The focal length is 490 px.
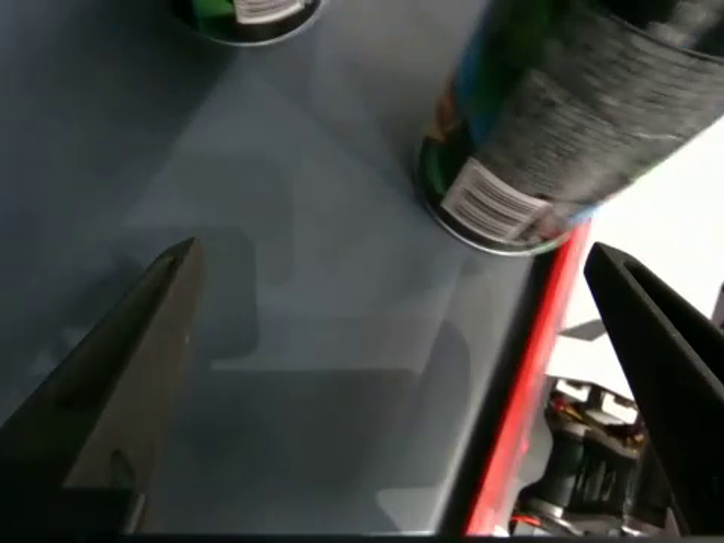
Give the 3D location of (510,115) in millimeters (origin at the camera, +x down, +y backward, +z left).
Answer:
(-37, -119, -36)

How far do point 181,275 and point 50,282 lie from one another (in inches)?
3.12

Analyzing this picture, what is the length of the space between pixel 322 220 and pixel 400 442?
78mm

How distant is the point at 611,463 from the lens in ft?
3.032

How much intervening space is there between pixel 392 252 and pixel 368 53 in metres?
0.084

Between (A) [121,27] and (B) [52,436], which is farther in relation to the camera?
(A) [121,27]

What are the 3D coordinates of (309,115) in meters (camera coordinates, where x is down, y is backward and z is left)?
(-0.058, -0.187, 0.019)

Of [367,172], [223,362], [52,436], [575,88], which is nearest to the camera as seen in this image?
[52,436]

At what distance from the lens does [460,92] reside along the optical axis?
136 mm

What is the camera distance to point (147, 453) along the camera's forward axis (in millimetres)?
89

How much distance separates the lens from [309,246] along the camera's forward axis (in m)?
0.171

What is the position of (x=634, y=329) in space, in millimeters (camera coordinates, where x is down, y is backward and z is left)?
(13, -106, -59)

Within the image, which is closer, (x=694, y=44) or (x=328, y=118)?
(x=694, y=44)

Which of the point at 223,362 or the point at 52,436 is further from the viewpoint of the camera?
the point at 223,362

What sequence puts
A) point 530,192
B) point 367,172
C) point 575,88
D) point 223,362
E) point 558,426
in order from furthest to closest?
1. point 558,426
2. point 367,172
3. point 223,362
4. point 530,192
5. point 575,88

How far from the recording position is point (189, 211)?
0.561ft

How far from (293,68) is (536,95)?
0.370ft

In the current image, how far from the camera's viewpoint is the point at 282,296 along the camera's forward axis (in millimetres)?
164

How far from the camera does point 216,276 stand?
16.5 cm

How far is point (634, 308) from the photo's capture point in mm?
106

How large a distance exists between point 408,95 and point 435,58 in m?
0.022

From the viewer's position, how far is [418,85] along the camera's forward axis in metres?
0.195
